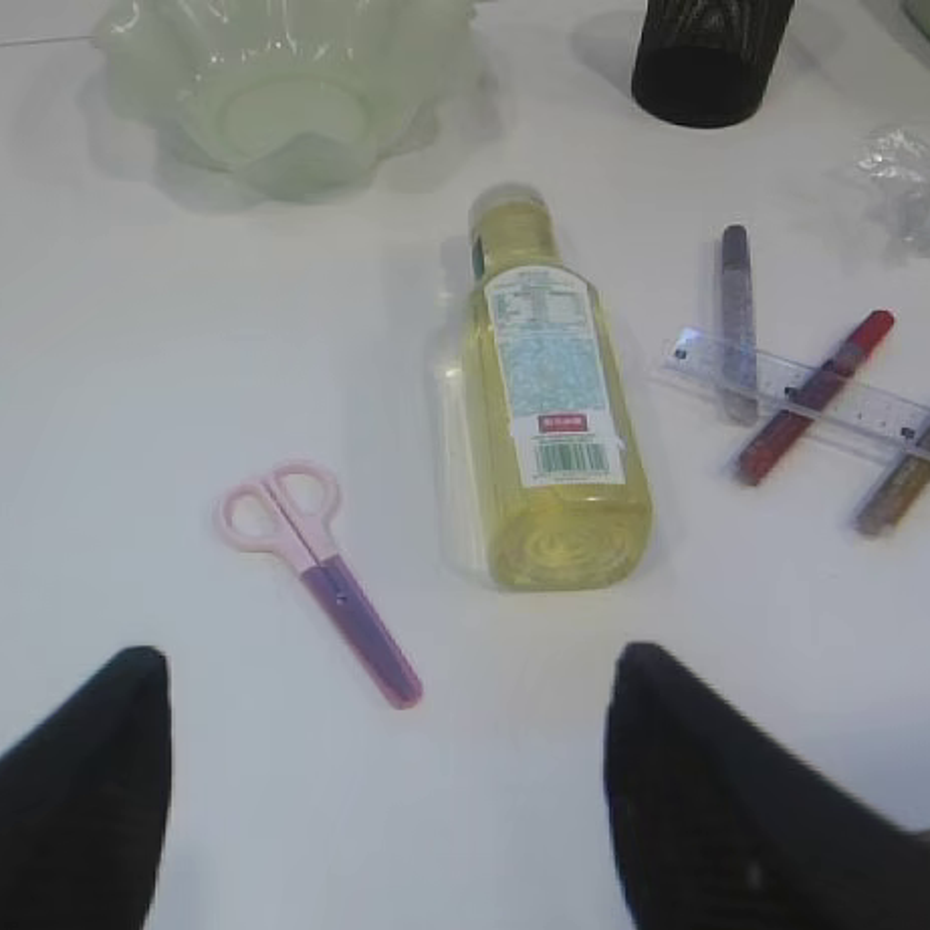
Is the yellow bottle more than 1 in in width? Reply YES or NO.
YES
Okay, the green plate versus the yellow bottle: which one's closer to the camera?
the yellow bottle
